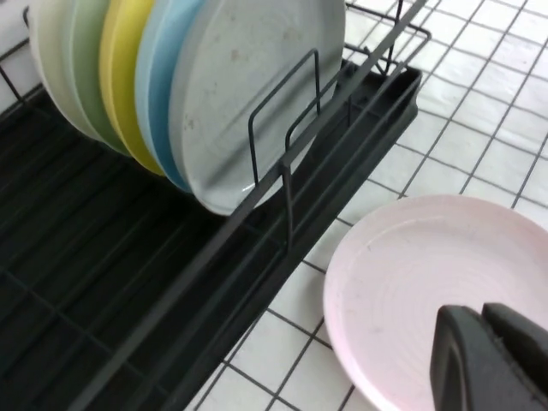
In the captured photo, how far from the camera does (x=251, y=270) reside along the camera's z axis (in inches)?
16.02

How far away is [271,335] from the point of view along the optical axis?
1.288 feet

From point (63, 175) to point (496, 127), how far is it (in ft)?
1.345

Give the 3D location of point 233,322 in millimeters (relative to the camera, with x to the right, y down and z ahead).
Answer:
(-31, 82, 381)

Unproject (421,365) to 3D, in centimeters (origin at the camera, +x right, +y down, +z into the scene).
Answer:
(10.2, 10.9, 36.8)

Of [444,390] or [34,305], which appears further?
[34,305]

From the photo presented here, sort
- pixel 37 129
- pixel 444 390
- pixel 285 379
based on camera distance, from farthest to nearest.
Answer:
pixel 37 129 → pixel 285 379 → pixel 444 390

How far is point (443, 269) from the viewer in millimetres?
414

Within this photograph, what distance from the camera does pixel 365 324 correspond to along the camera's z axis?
39.1 cm

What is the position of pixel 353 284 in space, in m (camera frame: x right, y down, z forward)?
(0.061, 0.059, 0.414)

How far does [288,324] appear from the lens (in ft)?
1.307

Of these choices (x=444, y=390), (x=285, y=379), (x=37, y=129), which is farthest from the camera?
(x=37, y=129)

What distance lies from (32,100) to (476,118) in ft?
1.468

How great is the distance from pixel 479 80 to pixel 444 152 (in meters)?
0.109

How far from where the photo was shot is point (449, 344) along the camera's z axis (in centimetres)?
9.9

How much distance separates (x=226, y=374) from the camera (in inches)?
14.84

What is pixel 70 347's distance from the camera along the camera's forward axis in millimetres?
384

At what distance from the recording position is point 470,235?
0.419 metres

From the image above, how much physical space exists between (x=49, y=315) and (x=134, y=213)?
0.110 metres

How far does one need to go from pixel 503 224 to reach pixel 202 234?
9.60 inches

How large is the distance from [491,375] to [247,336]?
318 mm
